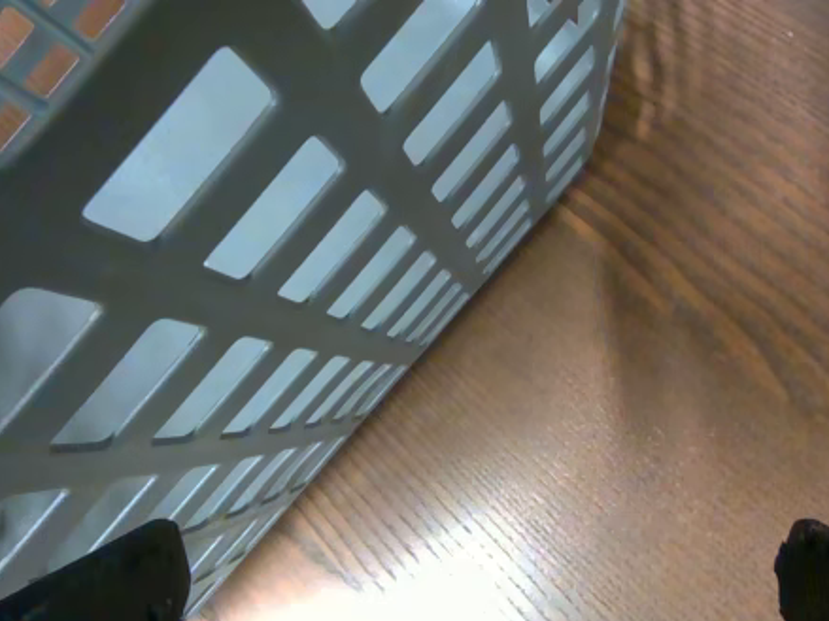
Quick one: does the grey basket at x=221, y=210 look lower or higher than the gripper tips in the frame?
higher
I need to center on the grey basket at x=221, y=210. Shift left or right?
left
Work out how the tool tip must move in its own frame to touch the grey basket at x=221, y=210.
left 3.4 cm, up 5.1 cm, forward 1.2 cm
